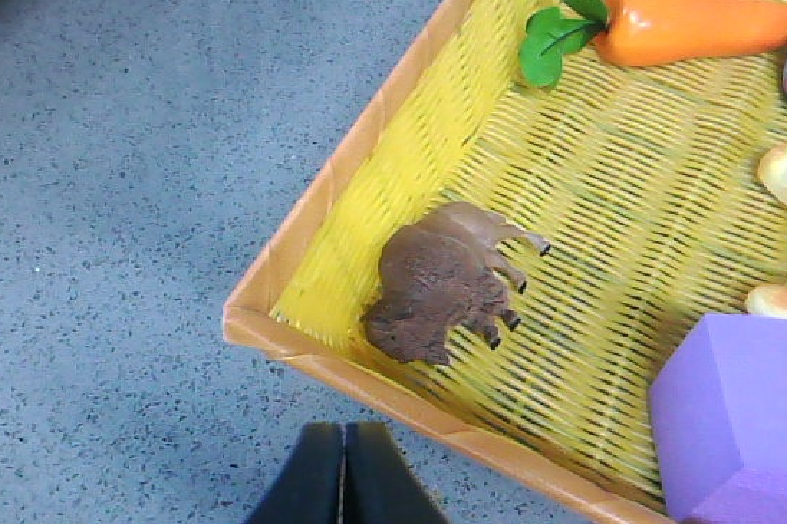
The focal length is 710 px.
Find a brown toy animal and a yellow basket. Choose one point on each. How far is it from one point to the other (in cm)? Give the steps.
Brown toy animal: at (445, 282), depth ≈ 27.8 cm
Yellow basket: at (319, 349), depth ≈ 22.0 cm
Offset in the image plane ≈ 5.3 cm
Depth offset = 27.8 - 22.0 = 5.8 cm
Total distance = sqrt(offset in the image plane^2 + depth offset^2) = sqrt(5.3^2 + 5.8^2) = 7.9 cm
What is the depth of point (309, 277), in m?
0.251
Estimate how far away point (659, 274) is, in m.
0.329
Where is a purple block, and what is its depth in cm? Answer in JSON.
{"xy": [736, 425], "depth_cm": 22.8}
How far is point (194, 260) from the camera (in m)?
0.327
